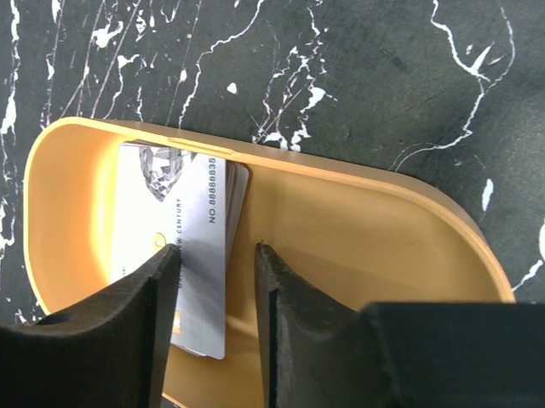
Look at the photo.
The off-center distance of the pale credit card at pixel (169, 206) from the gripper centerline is 2 centimetres left.
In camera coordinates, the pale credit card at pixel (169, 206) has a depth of 15 centimetres.
